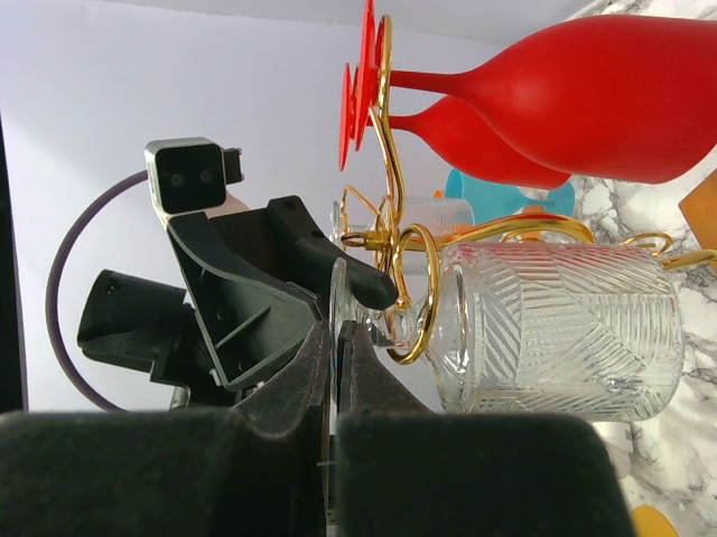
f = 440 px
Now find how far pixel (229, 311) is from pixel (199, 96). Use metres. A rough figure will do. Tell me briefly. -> The segment joining pixel (199, 96) and pixel (229, 311) has a length of 0.69 m.
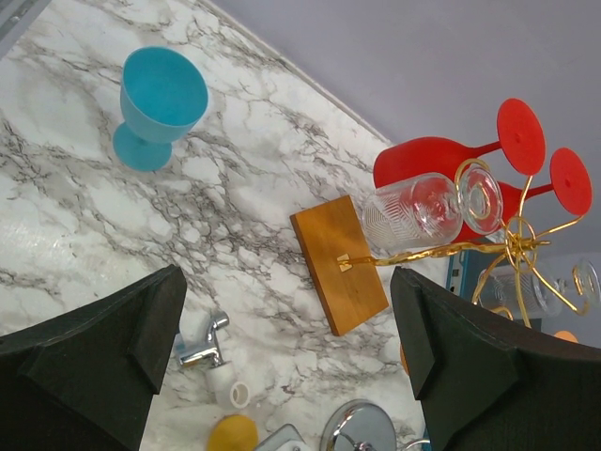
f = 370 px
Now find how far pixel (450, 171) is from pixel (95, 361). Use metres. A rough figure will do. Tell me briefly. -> The segment joining pixel (95, 361) and pixel (450, 171) has a length of 0.39 m.
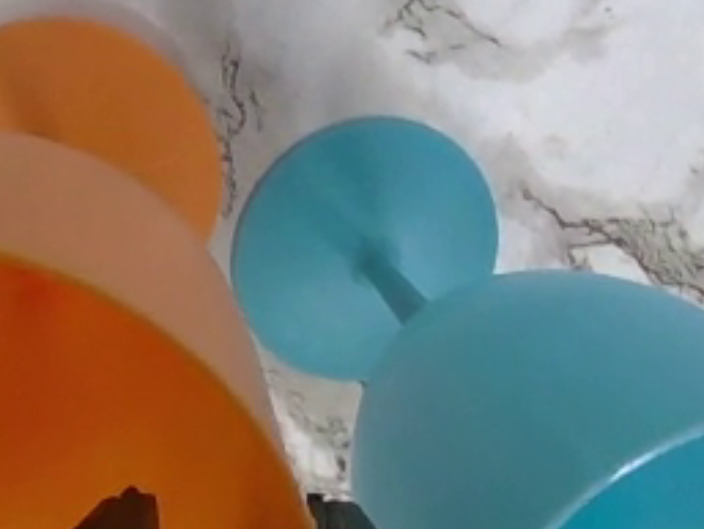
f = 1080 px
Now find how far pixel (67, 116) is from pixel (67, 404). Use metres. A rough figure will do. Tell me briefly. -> The segment joining pixel (67, 404) and pixel (67, 116) has a length of 0.09 m.
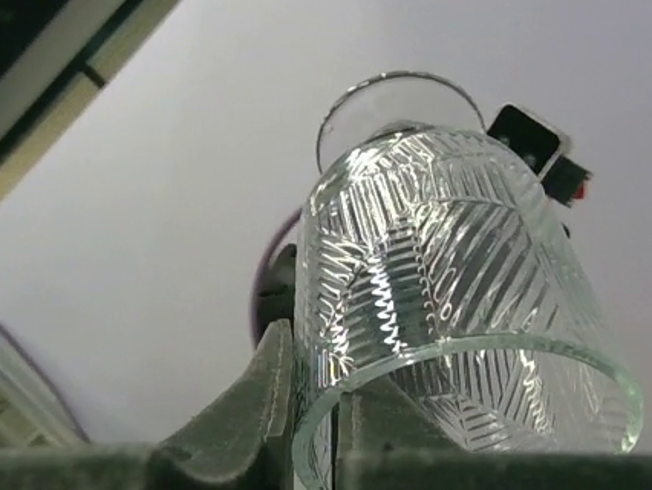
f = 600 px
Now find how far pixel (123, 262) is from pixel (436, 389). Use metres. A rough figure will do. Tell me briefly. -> The segment joining pixel (436, 389) and pixel (123, 262) has a length of 0.75 m.
